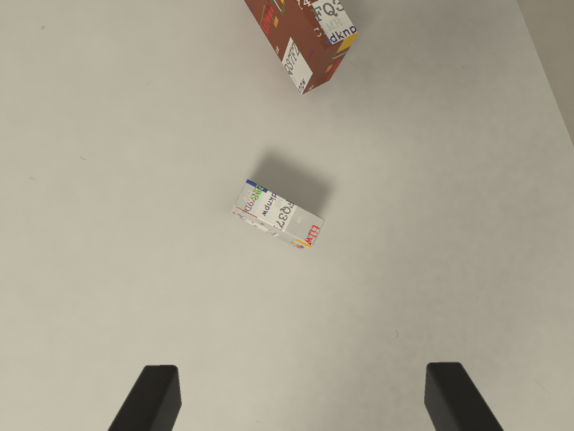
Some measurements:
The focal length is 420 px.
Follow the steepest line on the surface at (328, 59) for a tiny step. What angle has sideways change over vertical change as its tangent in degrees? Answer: 0
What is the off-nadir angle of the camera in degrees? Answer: 13
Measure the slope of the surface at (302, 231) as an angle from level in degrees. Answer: 0
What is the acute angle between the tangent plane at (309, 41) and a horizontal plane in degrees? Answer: 90
